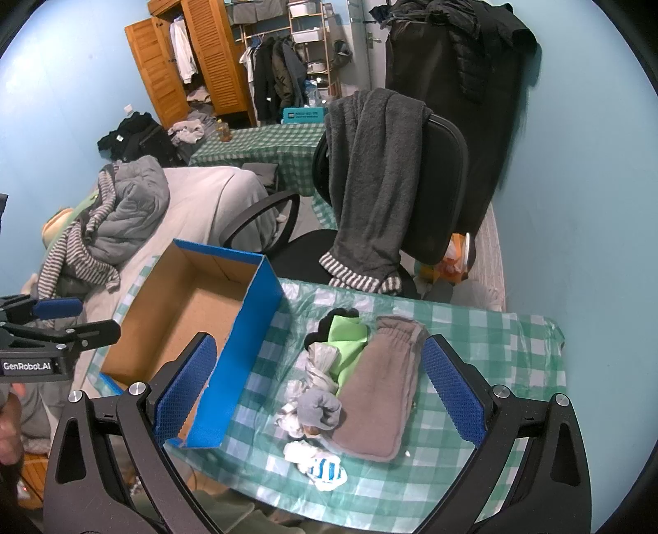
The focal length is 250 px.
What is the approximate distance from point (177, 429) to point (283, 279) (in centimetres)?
42.5

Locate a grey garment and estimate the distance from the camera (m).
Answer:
(370,176), 0.609 m

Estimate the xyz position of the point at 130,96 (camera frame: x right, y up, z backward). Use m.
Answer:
(-1.726, 1.568, -1.449)

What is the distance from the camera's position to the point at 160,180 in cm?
120.1

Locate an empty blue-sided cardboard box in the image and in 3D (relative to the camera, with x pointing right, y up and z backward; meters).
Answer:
(251, 349), at (-0.106, -0.132, -0.378)

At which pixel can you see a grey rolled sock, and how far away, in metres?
(318,408), 0.268 metres

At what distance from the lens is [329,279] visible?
2.447 feet

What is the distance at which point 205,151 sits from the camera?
172.9 cm

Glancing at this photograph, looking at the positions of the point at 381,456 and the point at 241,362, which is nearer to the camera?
the point at 381,456

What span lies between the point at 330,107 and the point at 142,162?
1.284 meters

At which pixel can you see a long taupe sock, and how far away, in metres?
[382,390], 0.306 metres

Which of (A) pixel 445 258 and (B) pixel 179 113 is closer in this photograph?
(A) pixel 445 258

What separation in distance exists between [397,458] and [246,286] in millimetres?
408

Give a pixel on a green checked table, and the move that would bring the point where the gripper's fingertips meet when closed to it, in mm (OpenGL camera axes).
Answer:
[485,328], offset (291, -73, -235)

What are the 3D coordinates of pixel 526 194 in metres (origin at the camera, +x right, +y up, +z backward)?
(0.647, 0.224, -0.571)

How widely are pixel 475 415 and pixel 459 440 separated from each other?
33.7 centimetres

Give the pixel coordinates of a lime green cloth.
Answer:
(348,345)

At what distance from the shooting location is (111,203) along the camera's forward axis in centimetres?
94.3

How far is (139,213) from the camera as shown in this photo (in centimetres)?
96.1

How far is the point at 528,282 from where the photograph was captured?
0.528 metres

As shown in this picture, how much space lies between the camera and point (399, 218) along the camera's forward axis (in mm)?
606

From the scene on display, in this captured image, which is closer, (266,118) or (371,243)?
(371,243)

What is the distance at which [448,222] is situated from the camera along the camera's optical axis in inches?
19.09
